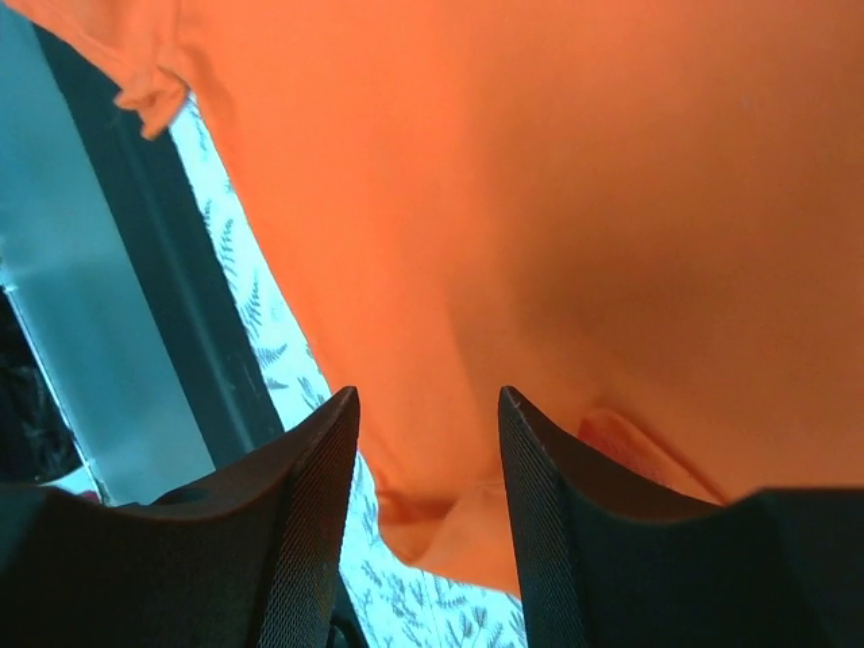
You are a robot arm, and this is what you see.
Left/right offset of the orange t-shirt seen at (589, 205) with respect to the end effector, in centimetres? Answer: 4.7 cm to the right
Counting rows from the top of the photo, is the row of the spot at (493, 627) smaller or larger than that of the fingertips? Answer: larger
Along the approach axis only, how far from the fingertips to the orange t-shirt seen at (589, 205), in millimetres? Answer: 47 mm
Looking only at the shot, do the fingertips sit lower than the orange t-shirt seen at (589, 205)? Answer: yes
